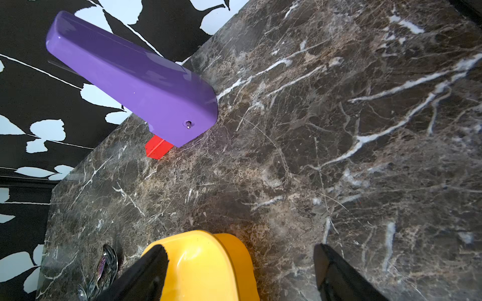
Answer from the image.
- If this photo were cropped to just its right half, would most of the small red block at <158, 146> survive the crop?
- No.
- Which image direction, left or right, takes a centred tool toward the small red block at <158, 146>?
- Left.
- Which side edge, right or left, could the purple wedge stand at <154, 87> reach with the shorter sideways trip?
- Left.
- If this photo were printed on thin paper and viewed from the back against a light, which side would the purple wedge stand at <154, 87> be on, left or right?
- Right.
